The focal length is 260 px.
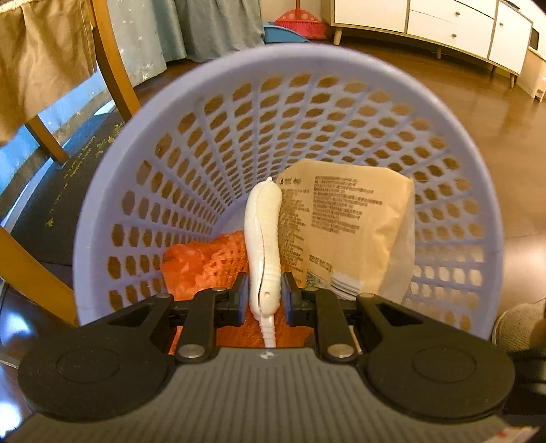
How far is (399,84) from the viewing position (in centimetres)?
10.3

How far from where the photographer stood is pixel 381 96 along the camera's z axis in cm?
11.4

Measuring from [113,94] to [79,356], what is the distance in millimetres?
479

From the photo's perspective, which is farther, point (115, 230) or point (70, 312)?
point (70, 312)

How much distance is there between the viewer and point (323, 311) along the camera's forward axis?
81 millimetres

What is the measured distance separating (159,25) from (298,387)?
1.231 meters

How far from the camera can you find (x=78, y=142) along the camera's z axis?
64.1 centimetres

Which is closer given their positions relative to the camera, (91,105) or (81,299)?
(81,299)

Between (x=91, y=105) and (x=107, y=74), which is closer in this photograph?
(x=107, y=74)

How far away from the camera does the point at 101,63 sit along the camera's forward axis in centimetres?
31.1

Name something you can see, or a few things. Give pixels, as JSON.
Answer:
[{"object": "crumpled orange net", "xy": [201, 266]}, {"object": "brown paper packet", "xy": [348, 225]}, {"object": "white plastic spoon", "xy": [264, 235]}, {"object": "lilac mesh basket", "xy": [212, 136]}]

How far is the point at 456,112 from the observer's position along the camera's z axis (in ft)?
1.994

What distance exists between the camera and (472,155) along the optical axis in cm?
10.5

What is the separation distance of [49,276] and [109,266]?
0.256 meters

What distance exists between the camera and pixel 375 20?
0.876 metres

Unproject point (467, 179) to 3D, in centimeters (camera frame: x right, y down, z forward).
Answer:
(11.7, -2.2, 11.5)

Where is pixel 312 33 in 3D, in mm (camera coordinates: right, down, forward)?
(237, -955, 1071)

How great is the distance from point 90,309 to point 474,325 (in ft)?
0.715
